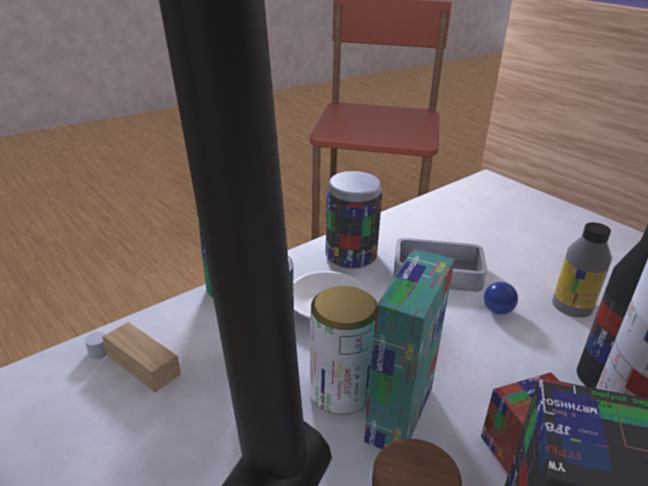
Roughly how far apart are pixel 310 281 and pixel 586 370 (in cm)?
34.8

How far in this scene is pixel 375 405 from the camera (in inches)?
19.94

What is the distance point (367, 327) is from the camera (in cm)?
51.1

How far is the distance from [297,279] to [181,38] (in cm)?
54.0

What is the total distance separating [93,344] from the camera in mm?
620

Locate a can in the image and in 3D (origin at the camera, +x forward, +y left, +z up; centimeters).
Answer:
(341,348), at (51.6, -1.7, -9.9)

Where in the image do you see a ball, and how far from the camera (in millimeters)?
(501, 297), 687 millimeters

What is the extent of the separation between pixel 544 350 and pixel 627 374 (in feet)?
0.549

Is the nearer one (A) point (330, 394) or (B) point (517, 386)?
(B) point (517, 386)

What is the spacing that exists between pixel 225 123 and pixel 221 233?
0.050 metres

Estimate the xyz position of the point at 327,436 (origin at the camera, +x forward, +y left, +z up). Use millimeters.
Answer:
(544, -4, -192)

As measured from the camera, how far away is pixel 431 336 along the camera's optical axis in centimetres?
49.7

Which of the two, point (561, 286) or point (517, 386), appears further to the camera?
point (561, 286)

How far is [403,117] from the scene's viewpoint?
206.4 centimetres

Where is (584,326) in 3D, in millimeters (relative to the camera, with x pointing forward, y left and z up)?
(696, -331, -106)

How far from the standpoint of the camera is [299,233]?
2.221 metres

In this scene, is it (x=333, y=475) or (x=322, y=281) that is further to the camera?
(x=322, y=281)

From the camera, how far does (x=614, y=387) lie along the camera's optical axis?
1.670ft

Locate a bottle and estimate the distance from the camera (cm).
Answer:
(584,272), 67.7 cm

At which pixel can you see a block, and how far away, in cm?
(141, 356), 59.2 cm

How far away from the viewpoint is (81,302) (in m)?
1.818
